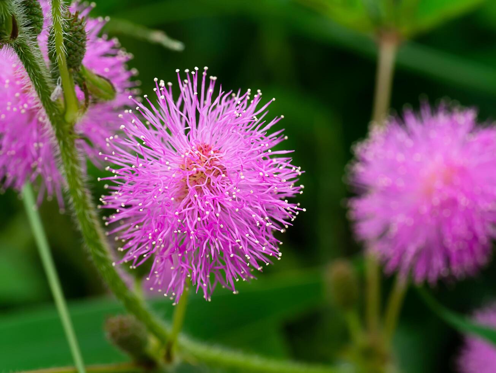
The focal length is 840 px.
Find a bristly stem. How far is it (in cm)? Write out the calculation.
Pixel: (82, 194)
Edges: (20, 40), (162, 340)
Apparent span = √((162 - 20)² + (340 - 40)²) = 332 px
Actual span ≈ 2.9 cm
Distance from the camera = focal length × actual span / apparent span = 840 × 2.9 / 332 = 7.3 cm
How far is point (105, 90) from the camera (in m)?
0.075
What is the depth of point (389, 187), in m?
0.102
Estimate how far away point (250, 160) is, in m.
0.071
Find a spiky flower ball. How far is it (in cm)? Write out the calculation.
Pixel: (201, 187)
Edges: (197, 67), (206, 298)
Apparent span = √((206 - 197)² + (298 - 67)²) = 231 px
Actual span ≈ 2.0 cm
Distance from the camera = focal length × actual span / apparent span = 840 × 2.0 / 231 = 7.3 cm
